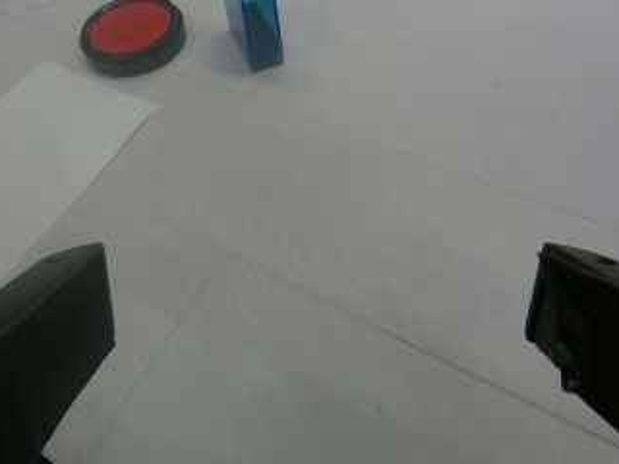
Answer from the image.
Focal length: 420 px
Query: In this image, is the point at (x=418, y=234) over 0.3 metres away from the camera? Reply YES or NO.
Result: NO.
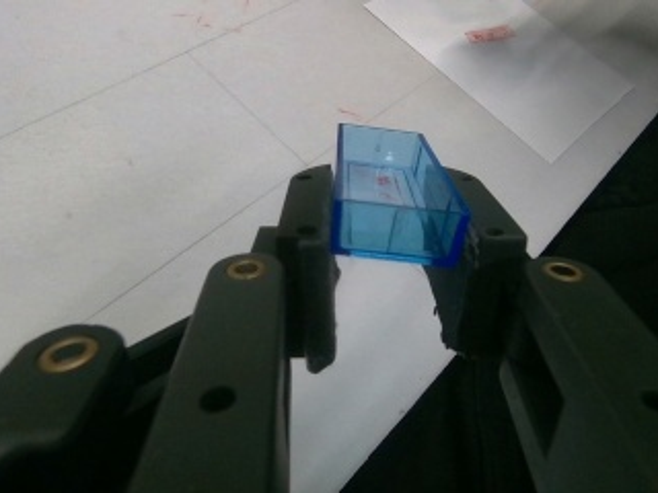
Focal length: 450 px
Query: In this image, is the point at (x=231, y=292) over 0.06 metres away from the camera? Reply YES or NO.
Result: YES.
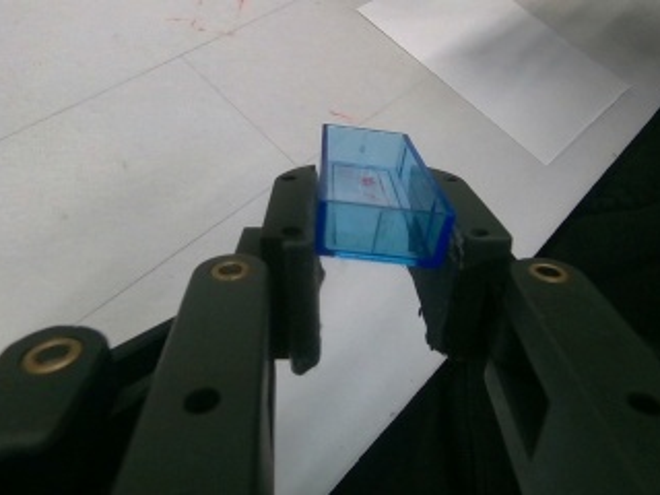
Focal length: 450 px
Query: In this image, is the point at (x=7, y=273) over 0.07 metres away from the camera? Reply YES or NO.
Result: YES.
